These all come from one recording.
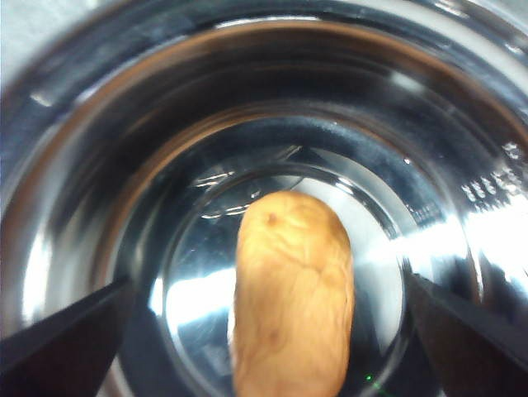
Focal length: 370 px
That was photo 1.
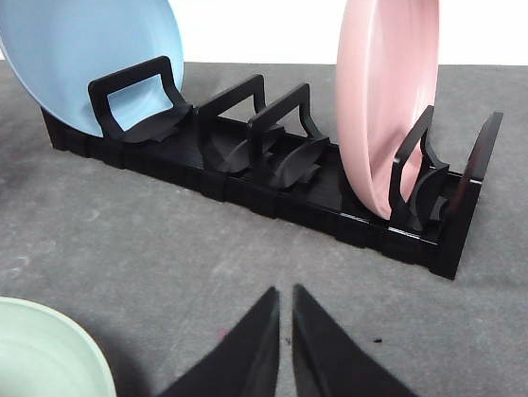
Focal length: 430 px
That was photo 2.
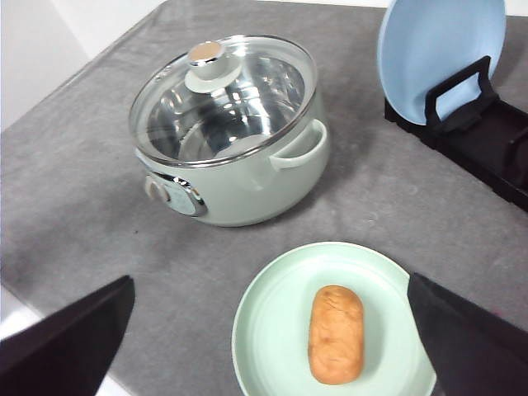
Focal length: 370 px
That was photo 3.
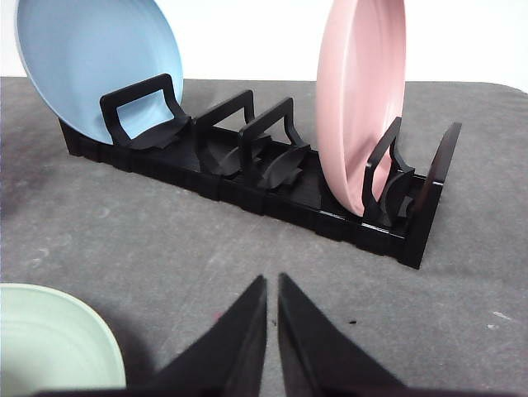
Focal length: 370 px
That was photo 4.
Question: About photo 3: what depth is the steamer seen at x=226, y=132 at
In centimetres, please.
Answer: Approx. 57.7 cm.

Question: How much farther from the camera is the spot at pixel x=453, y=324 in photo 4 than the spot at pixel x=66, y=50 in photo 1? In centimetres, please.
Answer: 12.8 cm.

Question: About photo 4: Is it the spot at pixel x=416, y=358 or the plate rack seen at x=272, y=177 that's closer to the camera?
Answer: The spot at pixel x=416, y=358.

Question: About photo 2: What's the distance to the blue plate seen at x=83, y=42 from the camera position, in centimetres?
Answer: Approx. 42.8 cm.

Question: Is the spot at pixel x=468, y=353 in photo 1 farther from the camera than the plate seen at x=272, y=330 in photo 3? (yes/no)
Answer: No.

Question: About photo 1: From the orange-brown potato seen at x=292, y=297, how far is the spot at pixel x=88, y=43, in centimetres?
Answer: Approx. 11.2 cm.

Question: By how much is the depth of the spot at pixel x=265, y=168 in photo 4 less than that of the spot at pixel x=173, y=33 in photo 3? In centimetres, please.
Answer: 48.2 cm.

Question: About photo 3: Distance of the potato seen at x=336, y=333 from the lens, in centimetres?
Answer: Approx. 33.6 cm.

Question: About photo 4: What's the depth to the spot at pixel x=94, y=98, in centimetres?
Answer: Approx. 41.6 cm.

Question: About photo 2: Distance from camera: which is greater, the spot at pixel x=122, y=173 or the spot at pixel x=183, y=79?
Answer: The spot at pixel x=183, y=79.

